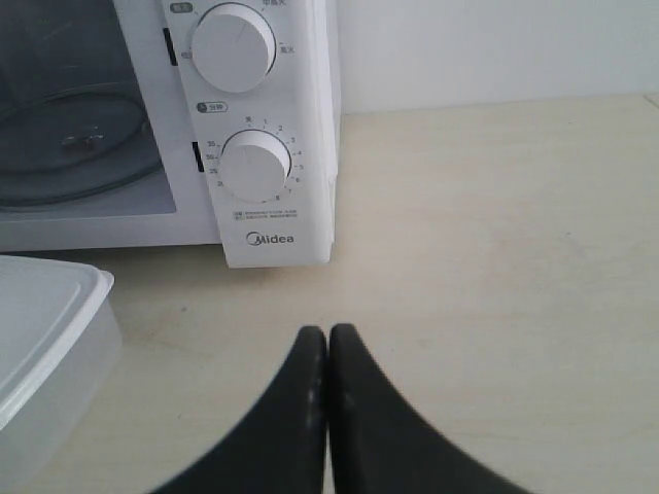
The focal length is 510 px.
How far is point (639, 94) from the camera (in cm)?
62.8
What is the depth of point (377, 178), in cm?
51.7
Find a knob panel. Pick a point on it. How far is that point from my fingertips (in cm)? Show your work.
Where the fingertips would meet: at (325, 359), depth ~ 12.0 cm
Knob panel: at (255, 166), depth ~ 32.0 cm
Ahead = object depth - fingertip depth = 32.0 - 12.0 = 20.0 cm
Right of the fingertips ~ -4.5 cm
Down from the fingertips ~ -6.9 cm
Total distance = sqrt(ahead**2 + right**2 + down**2) = sqrt(20.0**2 + (-4.5)**2 + (-6.9)**2) = 21.6 cm
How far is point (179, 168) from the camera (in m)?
0.375
